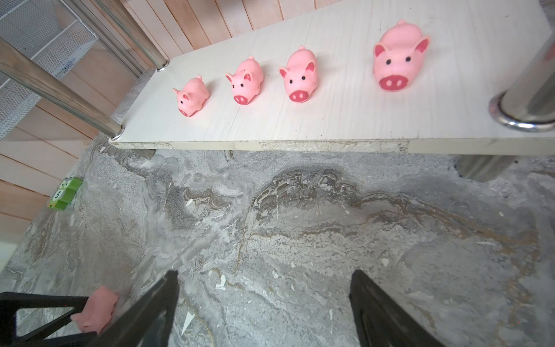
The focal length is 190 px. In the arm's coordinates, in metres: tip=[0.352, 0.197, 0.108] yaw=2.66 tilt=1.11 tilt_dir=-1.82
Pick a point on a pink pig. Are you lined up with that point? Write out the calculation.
Pink pig: pixel (399, 49)
Where the gripper would land if it went straight down: (313, 295)
Error right in the picture ≈ 0.100 m
Error up in the picture ≈ 0.134 m
Picture right, in the arm's axes = (cos(yaw), sin(yaw)) = (cos(2.66), sin(2.66)) = (-0.886, 0.463)
Picture up, in the arm's axes = (-sin(yaw), cos(yaw)) = (-0.463, -0.886)
Move = error right × picture right + error up × picture up = 0.100 × (-0.886, 0.463) + 0.134 × (-0.463, -0.886) = (-0.151, -0.072) m
Goal = tip + move = (0.352, 0.197) + (-0.151, -0.072) = (0.201, 0.125) m
Distance to move = √((-0.151)² + (-0.072)²) = 0.167 m
Lined up (within 0.02 m)? 0.167 ≥ 0.02, so no
